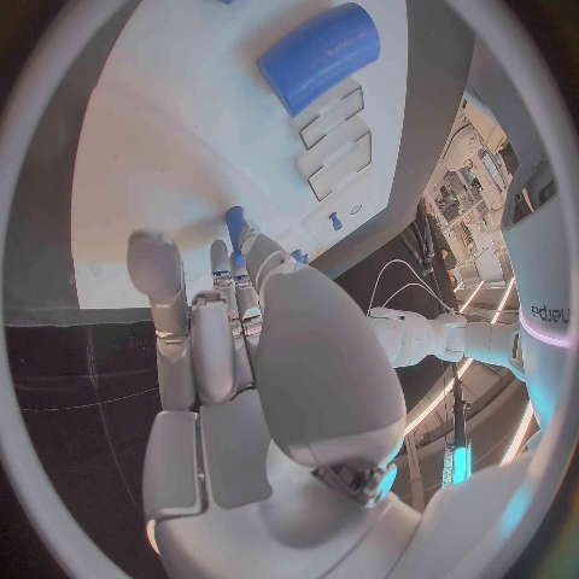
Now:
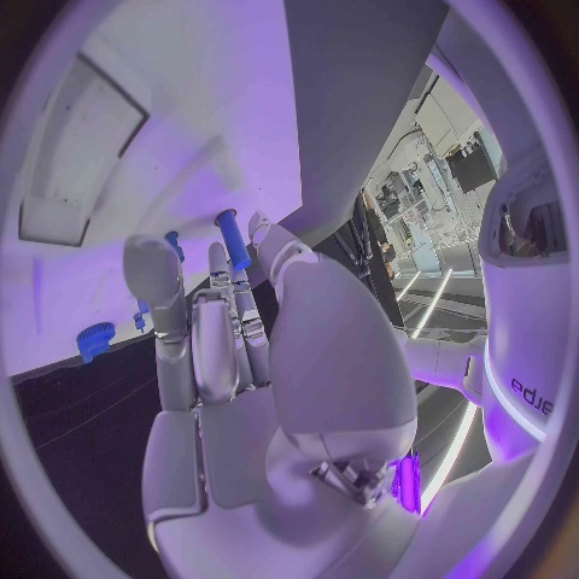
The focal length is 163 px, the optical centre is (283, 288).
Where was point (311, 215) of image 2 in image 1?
[389, 214]
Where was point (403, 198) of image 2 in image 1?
[462, 198]
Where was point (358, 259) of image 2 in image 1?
[422, 258]
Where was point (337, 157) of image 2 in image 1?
[409, 174]
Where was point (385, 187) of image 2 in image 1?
[443, 188]
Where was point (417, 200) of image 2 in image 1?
[477, 200]
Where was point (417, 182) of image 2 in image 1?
[475, 180]
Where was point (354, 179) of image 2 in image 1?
[418, 186]
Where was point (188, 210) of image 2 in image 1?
[343, 201]
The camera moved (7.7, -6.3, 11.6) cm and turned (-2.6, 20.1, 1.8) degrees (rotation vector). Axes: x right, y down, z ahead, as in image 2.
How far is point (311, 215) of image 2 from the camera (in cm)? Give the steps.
In image 1: (389, 214)
Lens distortion: too large to triangulate
Depth ≈ 30.0 cm
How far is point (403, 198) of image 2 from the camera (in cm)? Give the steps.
In image 1: (462, 198)
Lens distortion: too large to triangulate
Depth ≈ 263.8 cm
